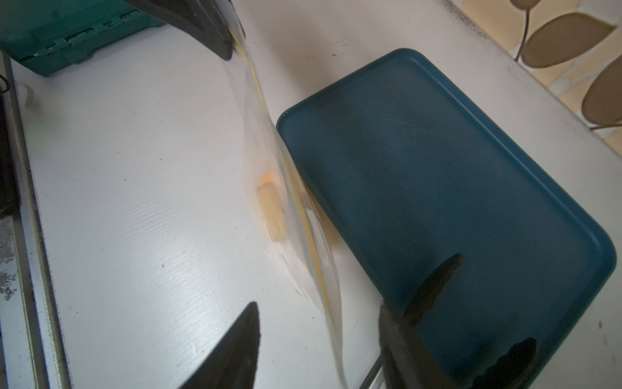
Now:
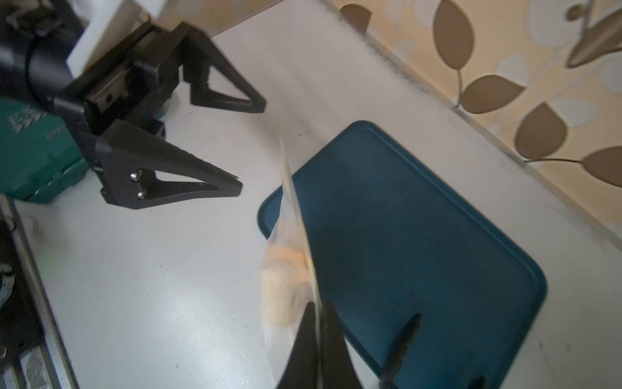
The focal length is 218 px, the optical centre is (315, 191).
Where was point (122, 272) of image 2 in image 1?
[115, 159]
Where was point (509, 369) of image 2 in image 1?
[557, 343]
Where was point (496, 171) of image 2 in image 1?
[558, 129]
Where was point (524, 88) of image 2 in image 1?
[613, 28]
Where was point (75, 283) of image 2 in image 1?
[63, 160]
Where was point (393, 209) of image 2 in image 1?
[433, 146]
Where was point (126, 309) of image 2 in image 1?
[114, 197]
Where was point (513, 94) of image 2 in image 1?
[597, 37]
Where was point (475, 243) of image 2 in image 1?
[527, 199]
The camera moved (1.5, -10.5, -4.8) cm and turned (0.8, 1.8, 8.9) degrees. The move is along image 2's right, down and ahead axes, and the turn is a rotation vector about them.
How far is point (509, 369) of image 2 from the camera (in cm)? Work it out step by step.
Same point in image 1: (557, 343)
Lens distortion: small, but non-square pixels can throw off triangulation
Depth by eye ≈ 28.6 cm
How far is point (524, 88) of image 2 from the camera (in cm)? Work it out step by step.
Same point in image 1: (613, 28)
Lens distortion: small, but non-square pixels can throw off triangulation
Depth by eye ≈ 35.3 cm
